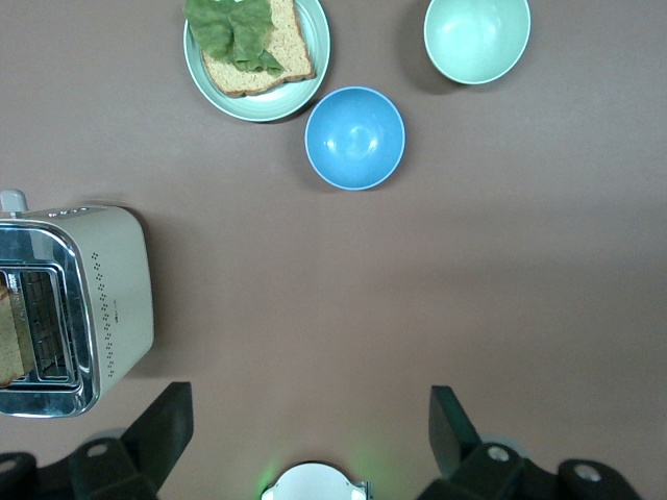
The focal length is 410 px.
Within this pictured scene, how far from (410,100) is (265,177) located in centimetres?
24.1

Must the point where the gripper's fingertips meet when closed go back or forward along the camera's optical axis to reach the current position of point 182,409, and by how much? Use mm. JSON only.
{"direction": "back", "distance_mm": 21}

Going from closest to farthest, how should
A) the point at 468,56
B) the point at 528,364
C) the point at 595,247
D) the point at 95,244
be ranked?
the point at 95,244, the point at 468,56, the point at 595,247, the point at 528,364

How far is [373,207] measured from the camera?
2.032 feet

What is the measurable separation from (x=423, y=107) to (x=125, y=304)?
0.505 metres

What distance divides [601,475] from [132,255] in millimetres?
599

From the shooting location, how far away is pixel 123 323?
548mm

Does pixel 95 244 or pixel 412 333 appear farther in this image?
pixel 412 333

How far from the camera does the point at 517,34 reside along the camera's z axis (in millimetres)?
527

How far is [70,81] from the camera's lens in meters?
0.579

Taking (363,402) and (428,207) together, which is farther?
(363,402)

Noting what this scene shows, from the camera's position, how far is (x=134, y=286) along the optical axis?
1.895ft

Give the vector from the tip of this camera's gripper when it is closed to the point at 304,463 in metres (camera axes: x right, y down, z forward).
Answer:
(-0.047, 0.313, 0.558)

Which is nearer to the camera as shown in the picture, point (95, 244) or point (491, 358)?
point (95, 244)

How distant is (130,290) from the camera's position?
56.8cm

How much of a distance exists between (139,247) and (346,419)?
44.3cm

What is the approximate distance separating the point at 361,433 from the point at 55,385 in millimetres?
471

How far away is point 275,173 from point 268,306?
0.213m

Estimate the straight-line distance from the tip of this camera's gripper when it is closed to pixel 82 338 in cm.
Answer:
43.7

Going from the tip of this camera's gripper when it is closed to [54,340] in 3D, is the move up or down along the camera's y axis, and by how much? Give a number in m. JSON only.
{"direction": "down", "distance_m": 0.045}

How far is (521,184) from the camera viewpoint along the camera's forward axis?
609 mm

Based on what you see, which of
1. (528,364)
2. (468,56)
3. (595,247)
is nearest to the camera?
(468,56)

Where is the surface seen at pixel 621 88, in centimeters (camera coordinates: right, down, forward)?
(41.1, -24.0, 57.7)

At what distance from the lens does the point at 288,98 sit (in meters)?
0.572

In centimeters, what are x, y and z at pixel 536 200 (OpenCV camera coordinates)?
(30.5, -8.3, 61.4)

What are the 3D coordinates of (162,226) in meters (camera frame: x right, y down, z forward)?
(-0.272, -0.043, 0.627)

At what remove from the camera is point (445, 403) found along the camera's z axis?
13.3 cm
